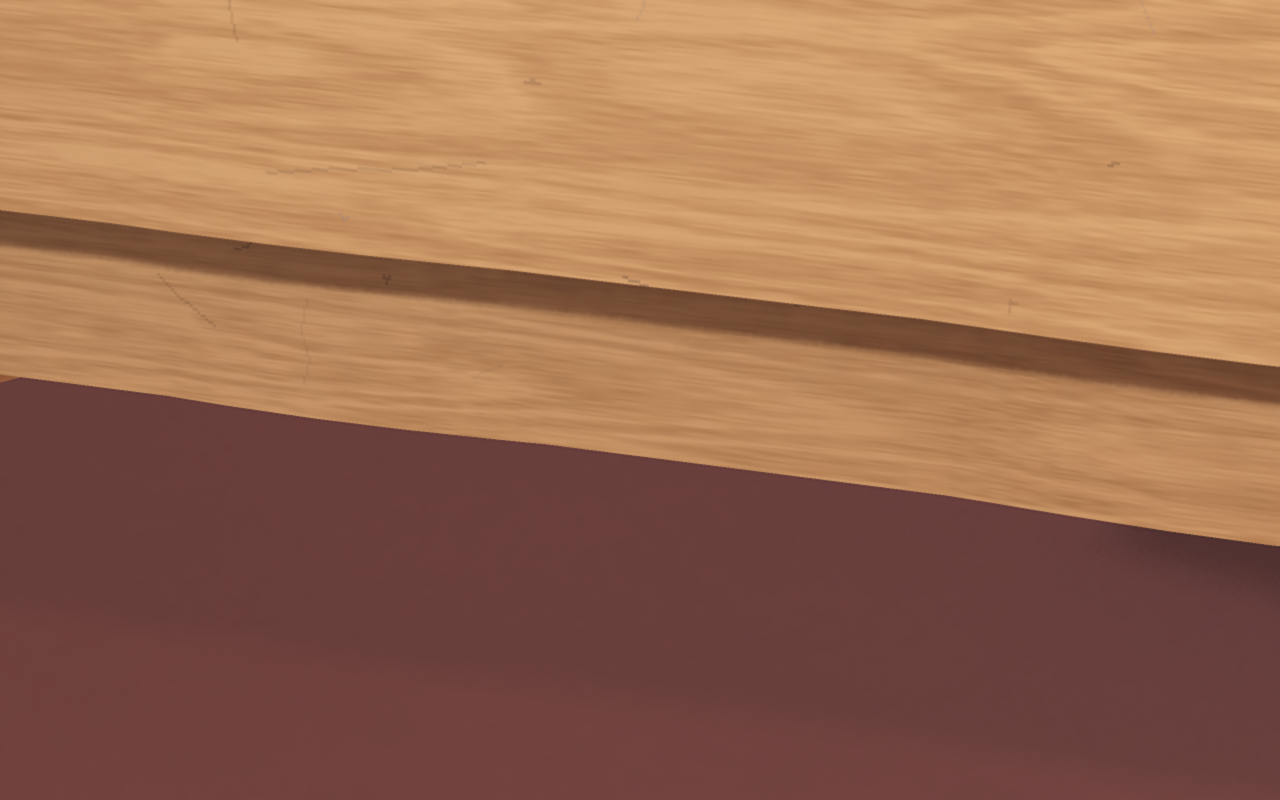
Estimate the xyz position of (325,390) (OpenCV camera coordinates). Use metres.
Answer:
(-0.048, -0.001, 0.715)

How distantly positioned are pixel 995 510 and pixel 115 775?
23.7 cm

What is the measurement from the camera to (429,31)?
67.4cm

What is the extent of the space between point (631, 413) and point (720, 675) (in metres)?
0.227

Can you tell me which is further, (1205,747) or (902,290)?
(1205,747)

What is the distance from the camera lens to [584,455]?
1.049 m

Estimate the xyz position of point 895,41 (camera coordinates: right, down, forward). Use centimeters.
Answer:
(3.6, -5.0, 65.3)

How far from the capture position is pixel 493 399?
0.708 metres

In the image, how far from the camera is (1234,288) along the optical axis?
0.645 meters

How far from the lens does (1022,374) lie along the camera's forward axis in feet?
2.231

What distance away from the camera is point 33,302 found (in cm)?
72.8

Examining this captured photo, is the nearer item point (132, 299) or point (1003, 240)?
point (1003, 240)

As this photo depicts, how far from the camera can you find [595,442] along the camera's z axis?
70.6 centimetres

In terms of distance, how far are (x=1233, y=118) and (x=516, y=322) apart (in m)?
0.121

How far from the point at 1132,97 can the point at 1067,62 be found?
1.0 centimetres

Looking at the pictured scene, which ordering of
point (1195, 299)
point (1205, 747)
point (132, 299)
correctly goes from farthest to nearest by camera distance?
point (1205, 747), point (132, 299), point (1195, 299)

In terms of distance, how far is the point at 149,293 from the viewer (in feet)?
2.365

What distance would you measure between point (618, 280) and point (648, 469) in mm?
367

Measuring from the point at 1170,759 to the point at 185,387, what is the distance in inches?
9.68

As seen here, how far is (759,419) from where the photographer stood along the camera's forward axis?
696 mm

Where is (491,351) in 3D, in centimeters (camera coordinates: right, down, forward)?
(-2.2, -0.7, 70.6)

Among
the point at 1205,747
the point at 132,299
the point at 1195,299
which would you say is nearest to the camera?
the point at 1195,299

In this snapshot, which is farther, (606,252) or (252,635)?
(252,635)
